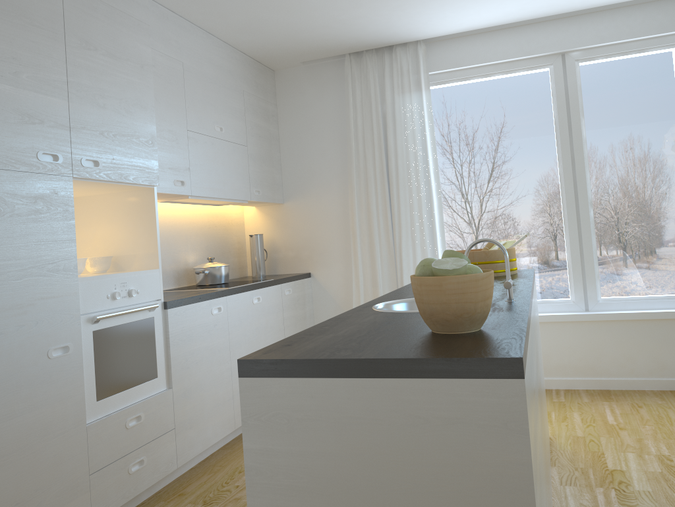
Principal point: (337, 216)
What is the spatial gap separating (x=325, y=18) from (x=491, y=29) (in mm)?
1350

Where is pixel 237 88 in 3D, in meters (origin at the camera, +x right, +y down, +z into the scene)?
(-0.75, -0.96, 4.38)

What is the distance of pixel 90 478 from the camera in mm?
2428

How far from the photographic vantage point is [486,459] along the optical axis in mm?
1105

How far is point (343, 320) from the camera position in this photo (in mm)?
1781

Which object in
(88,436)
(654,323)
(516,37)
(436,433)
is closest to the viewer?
(436,433)

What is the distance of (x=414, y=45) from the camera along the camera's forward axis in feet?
15.1

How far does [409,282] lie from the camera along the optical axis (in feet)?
14.8

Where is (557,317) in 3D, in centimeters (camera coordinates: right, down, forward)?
(159, 73, 422)

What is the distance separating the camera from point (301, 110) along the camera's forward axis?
16.3ft

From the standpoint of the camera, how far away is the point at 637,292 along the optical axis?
13.7 ft

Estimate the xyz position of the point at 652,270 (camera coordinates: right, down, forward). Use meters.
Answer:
(2.24, 0.39, 4.15)

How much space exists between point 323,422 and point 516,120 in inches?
147

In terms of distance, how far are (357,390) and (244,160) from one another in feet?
11.1

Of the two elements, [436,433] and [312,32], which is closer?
[436,433]

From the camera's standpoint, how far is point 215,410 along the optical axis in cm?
336

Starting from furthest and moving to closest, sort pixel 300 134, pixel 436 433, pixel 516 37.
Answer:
pixel 300 134, pixel 516 37, pixel 436 433

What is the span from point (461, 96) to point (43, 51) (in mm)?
3128

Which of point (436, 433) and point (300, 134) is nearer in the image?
point (436, 433)

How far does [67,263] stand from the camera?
2410mm

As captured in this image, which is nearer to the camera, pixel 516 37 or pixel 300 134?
pixel 516 37

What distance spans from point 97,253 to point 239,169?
1405 mm

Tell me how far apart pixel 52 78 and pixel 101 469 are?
1.66 meters
